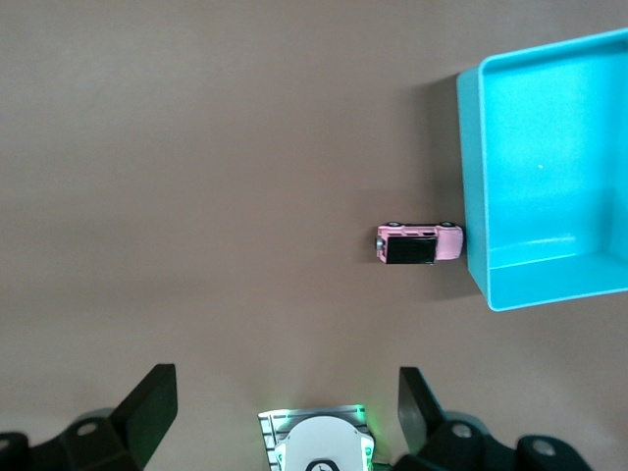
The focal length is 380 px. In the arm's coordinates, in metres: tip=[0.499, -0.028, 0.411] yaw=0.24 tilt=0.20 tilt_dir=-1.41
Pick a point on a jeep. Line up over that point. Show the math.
Jeep: at (420, 244)
Where the gripper would land: (310, 189)
Error right in the image ≈ 0.158 m
Error up in the image ≈ -0.075 m
Image right, in the arm's axes = (cos(yaw), sin(yaw)) = (cos(0.24), sin(0.24)) = (0.971, 0.238)
Image up, in the arm's axes = (-sin(yaw), cos(yaw)) = (-0.238, 0.971)
Move = error right * image right + error up * image up = 0.158 * (0.971, 0.238) + (-0.075) * (-0.238, 0.971) = (0.171, -0.035) m
New position = tip + move = (0.499, -0.028) + (0.171, -0.035) = (0.670, -0.063) m
Distance to move = sqrt(0.171^2 + (-0.035)^2) = 0.175 m
Lined up to begin with (within 0.02 m)? 0.175 >= 0.02, so no
